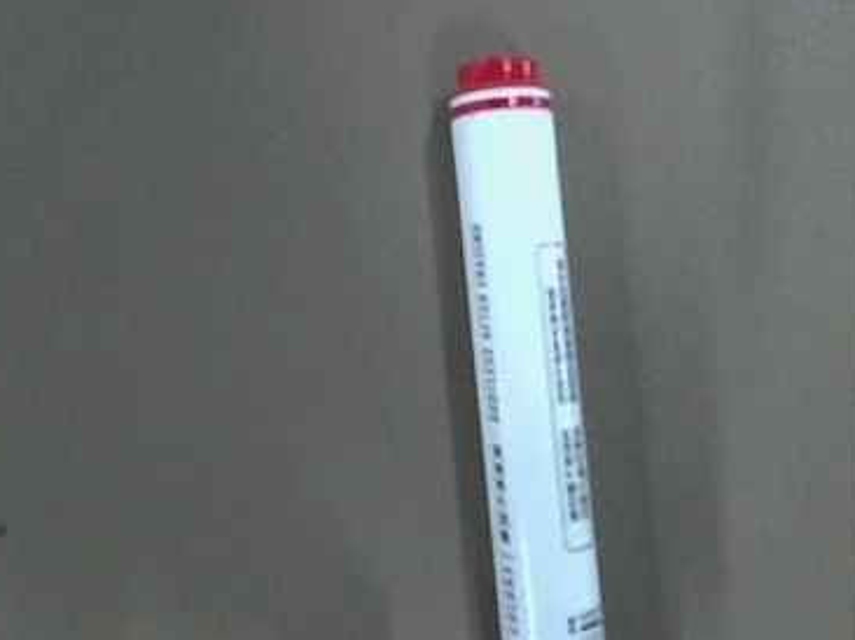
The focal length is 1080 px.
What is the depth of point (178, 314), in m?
0.171
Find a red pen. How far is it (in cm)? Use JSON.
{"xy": [529, 388], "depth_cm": 16.0}
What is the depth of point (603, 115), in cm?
17.6
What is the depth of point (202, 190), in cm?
17.3
